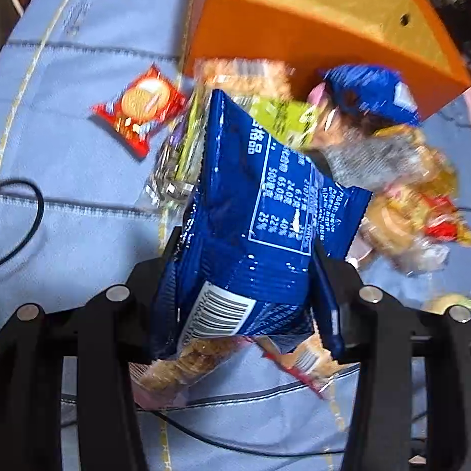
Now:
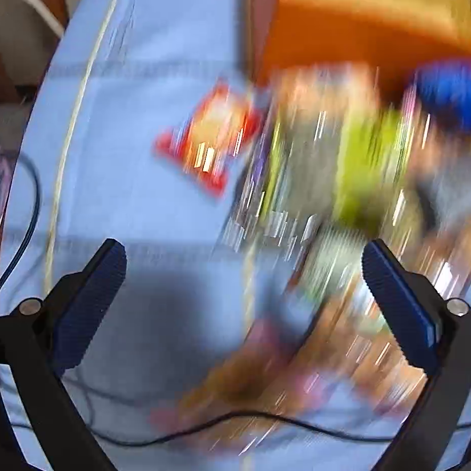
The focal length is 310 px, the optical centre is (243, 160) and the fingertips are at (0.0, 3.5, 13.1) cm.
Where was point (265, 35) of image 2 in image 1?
[195, 26]
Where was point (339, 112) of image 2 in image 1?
[250, 96]
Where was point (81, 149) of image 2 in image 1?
[27, 112]
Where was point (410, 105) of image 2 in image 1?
[317, 95]
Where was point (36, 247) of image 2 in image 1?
out of view
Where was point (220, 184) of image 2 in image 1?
[143, 150]
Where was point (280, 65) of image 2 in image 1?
[207, 55]
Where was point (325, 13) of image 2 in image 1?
[251, 11]
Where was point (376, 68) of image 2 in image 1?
[292, 65]
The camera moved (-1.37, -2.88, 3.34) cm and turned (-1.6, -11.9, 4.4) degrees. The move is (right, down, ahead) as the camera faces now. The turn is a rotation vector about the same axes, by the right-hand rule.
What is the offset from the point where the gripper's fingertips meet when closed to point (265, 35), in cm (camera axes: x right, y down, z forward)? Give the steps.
In image 1: (195, 26)
Lens distortion: too large to triangulate
Depth by eye ~ 21.6 cm
Right of the camera ~ 1.6 cm
Down from the camera ~ -9.3 cm
Offset = (right, down, depth) - fingertips = (1.6, -9.3, 21.6) - (0.0, 3.5, 13.1) = (1.6, -12.8, 8.5) cm
If I closed now, would that point be between the fingertips? no
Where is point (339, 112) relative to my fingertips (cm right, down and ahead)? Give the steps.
In image 1: (250, 96)
Lens distortion: small
Without the rotation = (250, 96) rotated by (1.6, 11.9, -4.4) degrees = (310, 82)
Parallax in y = 82 - 112 = -30 px
Pixels from centre = 82 - 160 = -78 px
Depth = (focal length * move down - pixels from centre * move ahead) / parallax = (310 * (-2.88) - (-78) * 3.34) / (-30) = (-892.8 - (-260.52)) / (-30) = -632.28 / (-30) = 21.1 cm
Right of the camera ~ 6.8 cm
Down from the camera ~ -3.4 cm
Offset = (right, down, depth) - fingertips = (6.8, -3.4, 21.1) - (0.0, 3.5, 13.1) = (6.8, -6.9, 8.0) cm
If I closed now, would that point be between the fingertips? no
